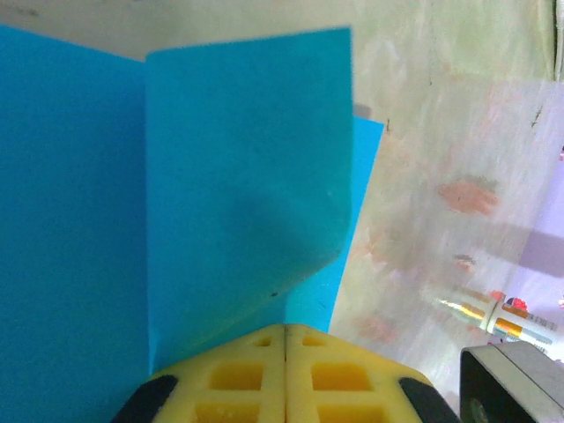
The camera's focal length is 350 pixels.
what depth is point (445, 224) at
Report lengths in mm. Point (445, 224) sits about 185 mm away.
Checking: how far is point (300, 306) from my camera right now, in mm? 95 mm, roughly.
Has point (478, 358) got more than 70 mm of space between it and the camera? Yes
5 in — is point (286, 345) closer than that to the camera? Yes
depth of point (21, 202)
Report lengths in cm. Its depth is about 4.3 cm.
